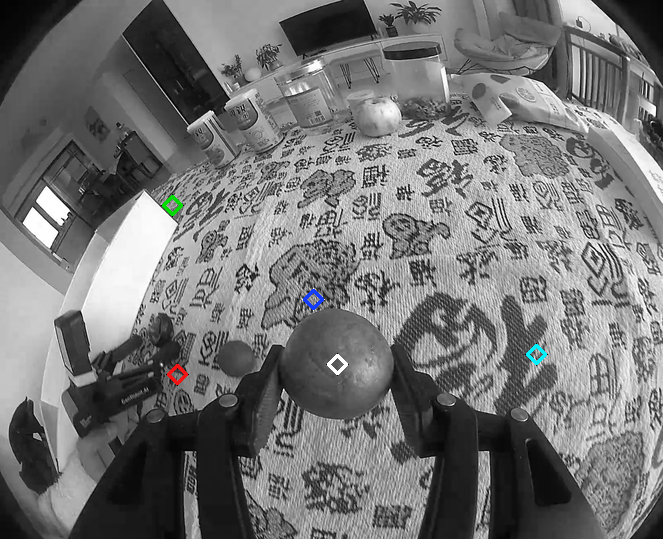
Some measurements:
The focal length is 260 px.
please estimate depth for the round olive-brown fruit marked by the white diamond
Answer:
8.6 centimetres
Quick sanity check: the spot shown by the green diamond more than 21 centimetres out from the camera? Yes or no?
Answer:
Yes
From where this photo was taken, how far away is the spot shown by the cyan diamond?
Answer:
12.4 centimetres
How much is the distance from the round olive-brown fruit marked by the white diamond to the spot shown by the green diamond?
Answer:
58.1 centimetres
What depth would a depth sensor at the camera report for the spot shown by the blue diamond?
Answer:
21.6 centimetres
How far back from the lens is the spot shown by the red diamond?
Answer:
22.7 centimetres
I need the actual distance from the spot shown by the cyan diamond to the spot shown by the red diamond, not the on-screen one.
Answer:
33.2 centimetres
